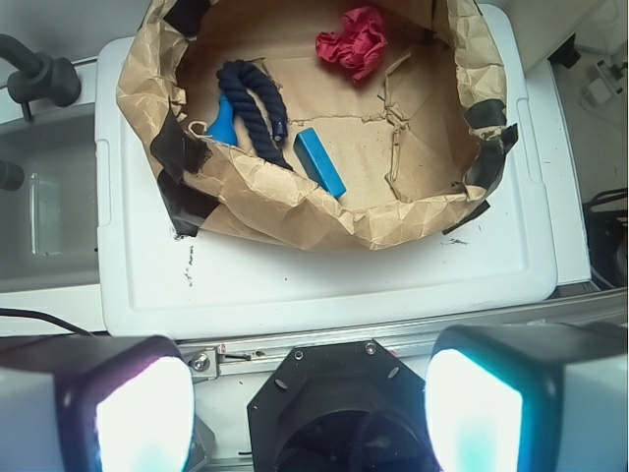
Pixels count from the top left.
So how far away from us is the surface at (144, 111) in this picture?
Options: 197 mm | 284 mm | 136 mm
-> 197 mm
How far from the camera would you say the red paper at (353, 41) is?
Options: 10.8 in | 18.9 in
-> 10.8 in
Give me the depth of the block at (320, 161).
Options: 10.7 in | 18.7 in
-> 10.7 in
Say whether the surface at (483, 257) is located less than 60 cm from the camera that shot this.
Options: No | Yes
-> Yes
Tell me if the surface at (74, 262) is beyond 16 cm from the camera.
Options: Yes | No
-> Yes
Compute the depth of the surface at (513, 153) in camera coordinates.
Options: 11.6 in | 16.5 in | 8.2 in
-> 11.6 in
